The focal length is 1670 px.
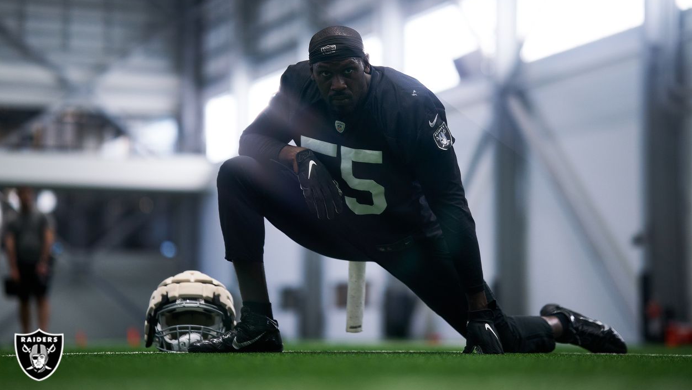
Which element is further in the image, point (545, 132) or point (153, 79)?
point (153, 79)

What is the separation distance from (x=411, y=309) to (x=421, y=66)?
3.06 m

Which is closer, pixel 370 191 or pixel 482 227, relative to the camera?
pixel 370 191

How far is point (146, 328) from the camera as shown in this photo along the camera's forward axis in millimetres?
5808

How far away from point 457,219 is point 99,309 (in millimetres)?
29116

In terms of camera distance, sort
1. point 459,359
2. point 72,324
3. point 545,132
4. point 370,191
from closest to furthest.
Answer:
point 459,359 → point 370,191 → point 545,132 → point 72,324

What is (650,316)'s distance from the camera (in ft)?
48.0

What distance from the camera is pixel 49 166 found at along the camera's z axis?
92.2 ft

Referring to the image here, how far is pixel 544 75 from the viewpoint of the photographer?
58.6ft

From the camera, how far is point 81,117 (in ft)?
116

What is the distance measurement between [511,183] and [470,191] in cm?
77

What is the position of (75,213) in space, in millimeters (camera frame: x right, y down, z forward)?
(-5927, 401, 36652)

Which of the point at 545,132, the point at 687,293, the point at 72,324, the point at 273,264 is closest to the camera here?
the point at 687,293

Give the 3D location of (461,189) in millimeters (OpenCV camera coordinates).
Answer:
(364, -18, 5285)

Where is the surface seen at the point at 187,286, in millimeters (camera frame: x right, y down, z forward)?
(-548, 316, 5785)

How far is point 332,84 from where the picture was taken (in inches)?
208

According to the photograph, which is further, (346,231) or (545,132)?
(545,132)

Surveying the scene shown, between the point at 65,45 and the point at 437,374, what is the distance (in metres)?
29.0

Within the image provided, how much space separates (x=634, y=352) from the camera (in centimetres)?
802

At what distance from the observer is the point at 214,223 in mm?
32342

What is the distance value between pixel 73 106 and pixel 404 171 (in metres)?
26.3

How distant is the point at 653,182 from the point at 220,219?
995 centimetres

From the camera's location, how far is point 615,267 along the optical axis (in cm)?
1614
